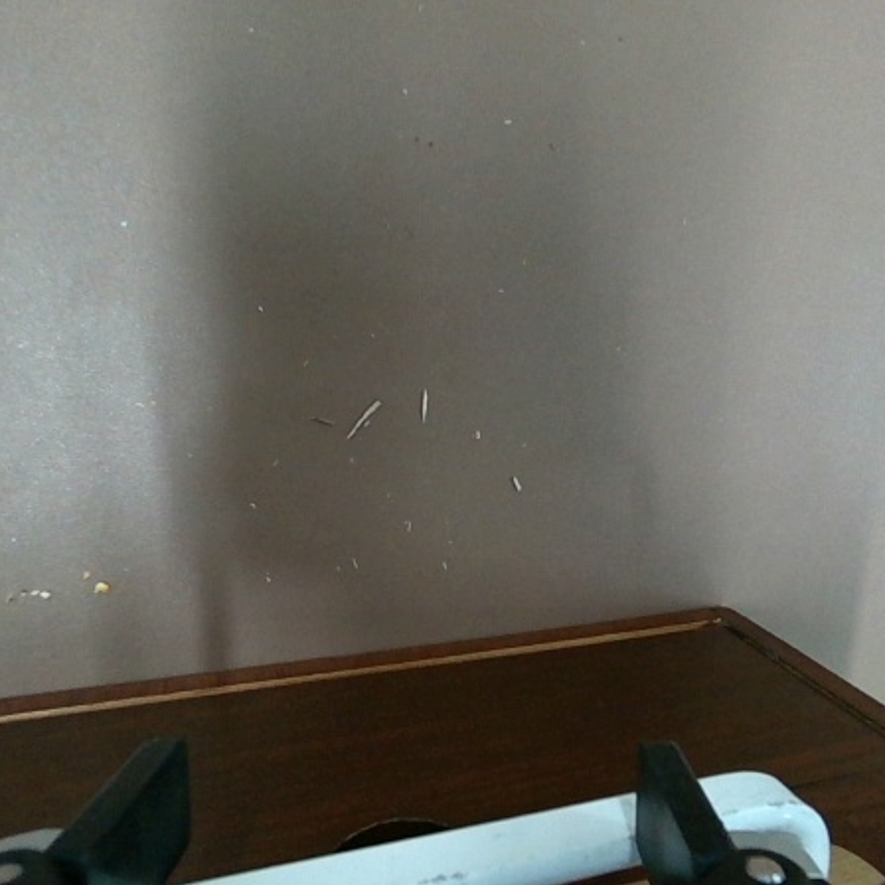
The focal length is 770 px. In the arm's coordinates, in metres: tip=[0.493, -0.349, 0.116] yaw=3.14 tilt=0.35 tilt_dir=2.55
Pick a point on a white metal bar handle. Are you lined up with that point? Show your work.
White metal bar handle: at (419, 884)
Where the gripper would land: (416, 772)
Gap right in the picture ≈ -0.007 m
Gap up in the picture ≈ 0.002 m
Picture right, in the arm's axes = (cos(yaw), sin(yaw)) = (cos(3.14), sin(3.14)) = (-1.000, 0.002)
Picture up, in the arm's axes = (-sin(yaw), cos(yaw)) = (-0.002, -1.000)
Move = gap right · picture right + gap up · picture up = -0.007 · (-1.000, 0.002) + 0.002 · (-0.002, -1.000) = (0.007, -0.002) m
New position = tip + move = (0.493, -0.349) + (0.007, -0.002) = (0.500, -0.351) m
Length of the move = √(0.007² + (-0.002)²) = 0.007 m
Lined up (within 0.02 m)? 0.007 < 0.02, so yes
